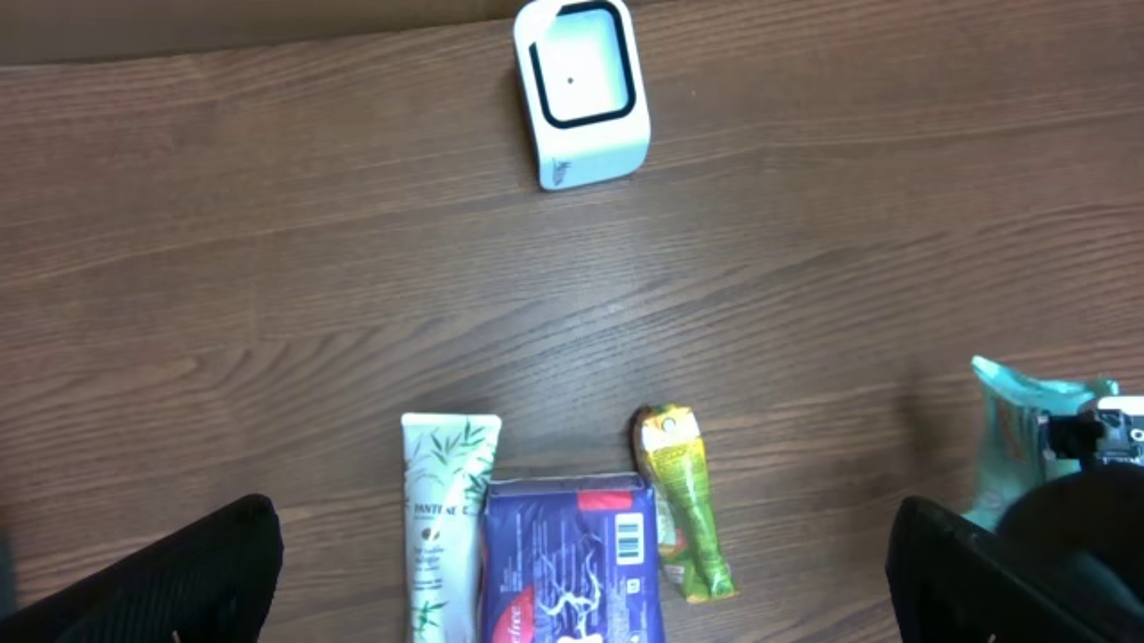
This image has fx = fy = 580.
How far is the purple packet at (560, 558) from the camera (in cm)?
39.4
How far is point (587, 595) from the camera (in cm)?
39.0
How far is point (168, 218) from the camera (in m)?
0.456
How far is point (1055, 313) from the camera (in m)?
0.518
